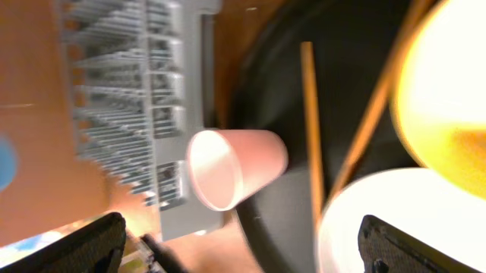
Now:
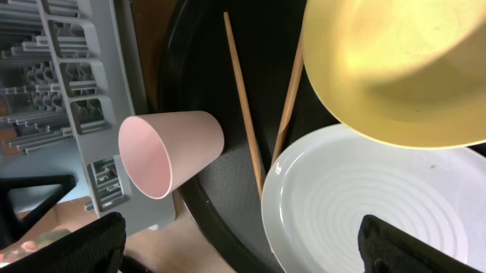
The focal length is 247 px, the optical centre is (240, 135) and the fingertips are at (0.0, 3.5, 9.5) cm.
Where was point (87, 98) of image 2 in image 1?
[166, 106]
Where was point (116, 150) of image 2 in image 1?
[182, 156]
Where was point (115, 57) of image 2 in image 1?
[195, 73]
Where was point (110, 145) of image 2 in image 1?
[178, 150]
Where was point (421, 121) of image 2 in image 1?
out of view
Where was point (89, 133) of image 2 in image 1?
[162, 137]
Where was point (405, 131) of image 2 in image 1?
out of view
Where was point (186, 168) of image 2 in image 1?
[248, 185]
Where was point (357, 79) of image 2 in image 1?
[450, 128]
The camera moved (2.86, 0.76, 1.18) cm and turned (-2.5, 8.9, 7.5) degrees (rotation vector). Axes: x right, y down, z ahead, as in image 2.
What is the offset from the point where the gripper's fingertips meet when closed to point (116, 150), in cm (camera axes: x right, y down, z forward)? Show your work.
Same point in image 1: (182, 156)
Lens distortion: small
Corrected for the turn = (182, 156) rotated by (2.5, -8.9, -7.5) degrees = (143, 156)
Shift in x = 143 - 116 = 27 px
Pixels from centre = 143 - 240 = -97 px
Depth = (focal length · move right - pixels from centre · move ahead) / shift = (247 · 2.86 - (-97) · 1.18) / 27 = (706.42 - (-114.46)) / 27 = 820.88 / 27 = 30.4 cm
Right of the camera = (x - centre x) · depth / focal length = (116 - 240) · 30.4 / 247 = -15.3 cm
Down from the camera = (y - centre y) · depth / focal length = (150 - 135) · 30.4 / 247 = 1.8 cm
From the fingertips = (right, down, depth) - fingertips = (-15.3, 1.8, 30.4) - (0.0, 3.5, 9.5) = (-15.3, -1.7, 20.9) cm
Is that point where the fingertips would close? no
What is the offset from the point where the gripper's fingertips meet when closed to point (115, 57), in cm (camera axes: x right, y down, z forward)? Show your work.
Same point in image 1: (195, 73)
Lens distortion: small
Corrected for the turn = (195, 73) rotated by (2.5, -8.9, -7.5) degrees = (144, 68)
Shift in x = 144 - 115 = 29 px
Pixels from centre = 144 - 240 = -96 px
Depth = (focal length · move right - pixels from centre · move ahead) / shift = (247 · 2.86 - (-96) · 1.18) / 29 = (706.42 - (-113.28)) / 29 = 819.7 / 29 = 28.3 cm
Right of the camera ≈ -14.5 cm
Down from the camera ≈ -9.1 cm
From the fingertips = (right, down, depth) - fingertips = (-14.5, -9.1, 28.3) - (0.0, 3.5, 9.5) = (-14.5, -12.6, 18.8) cm
Is that point where the fingertips would close? no
